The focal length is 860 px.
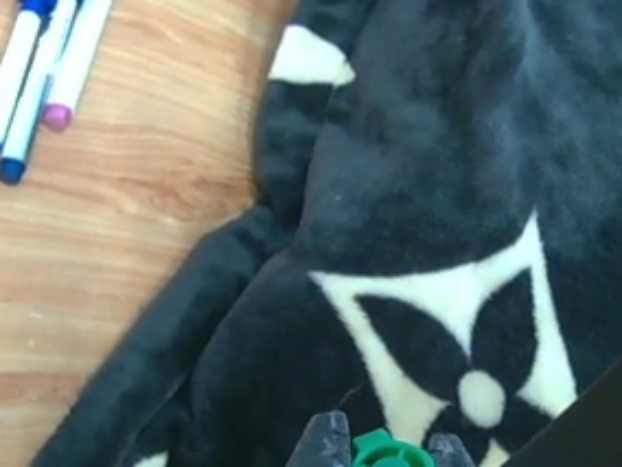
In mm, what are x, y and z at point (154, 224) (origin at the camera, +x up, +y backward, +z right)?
(3, -416, -73)

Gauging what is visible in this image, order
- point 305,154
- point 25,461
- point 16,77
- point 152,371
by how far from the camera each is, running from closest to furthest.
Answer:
point 25,461, point 152,371, point 16,77, point 305,154

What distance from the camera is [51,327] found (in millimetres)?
360

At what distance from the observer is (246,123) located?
1.589 ft

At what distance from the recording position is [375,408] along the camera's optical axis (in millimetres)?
341

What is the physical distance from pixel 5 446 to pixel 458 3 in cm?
29.2

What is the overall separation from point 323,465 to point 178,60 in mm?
375

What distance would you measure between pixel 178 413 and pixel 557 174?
0.638 ft

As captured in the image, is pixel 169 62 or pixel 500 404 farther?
pixel 169 62

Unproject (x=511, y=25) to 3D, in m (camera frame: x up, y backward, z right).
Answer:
(0.097, -0.409, 0.095)

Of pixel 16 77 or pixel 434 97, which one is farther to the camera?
pixel 434 97

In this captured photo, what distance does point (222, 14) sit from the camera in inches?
19.75

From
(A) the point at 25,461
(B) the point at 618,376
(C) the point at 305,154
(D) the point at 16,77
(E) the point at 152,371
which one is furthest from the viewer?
(C) the point at 305,154

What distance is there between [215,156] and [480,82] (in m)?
0.14

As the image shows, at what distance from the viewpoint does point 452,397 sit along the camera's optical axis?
1.107ft

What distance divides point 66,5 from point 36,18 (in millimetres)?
18

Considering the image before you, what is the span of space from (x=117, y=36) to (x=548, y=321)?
25.0 centimetres

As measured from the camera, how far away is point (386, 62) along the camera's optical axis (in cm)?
44.7

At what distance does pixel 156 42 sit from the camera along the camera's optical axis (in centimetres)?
45.8

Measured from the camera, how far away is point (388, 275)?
1.155ft

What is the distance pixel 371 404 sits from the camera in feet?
1.12

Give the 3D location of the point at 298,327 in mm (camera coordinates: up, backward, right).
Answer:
(-39, -352, -5)

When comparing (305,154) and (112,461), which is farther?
(305,154)
